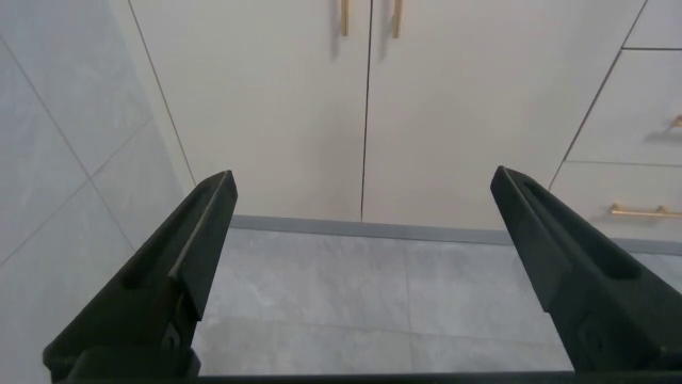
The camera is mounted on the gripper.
Query: Estimate the distance between the camera and the double cabinet doors seen at (368,96).
Result: 65.6cm.
Query: Tell which is farther away: the point at (198,153) or the point at (22,100).
Result: The point at (198,153).
Query: What depth does the camera see the point at (26,237) at?
Result: 45.4cm.
Query: Depth estimate for the point at (317,317), please.
Result: 83.2cm.
Query: How long would a straight line from the double cabinet doors seen at (368,96) to the point at (344,351) be?
Result: 54.7cm.
Query: Can you tell how far the point at (344,351) is from the camera?
Result: 77.1cm.
Query: What is the direct line distance between the point at (198,153) and the point at (22,100)?
Result: 35.3cm.
Query: the depth at the point at (290,205)?
Result: 87.6cm.
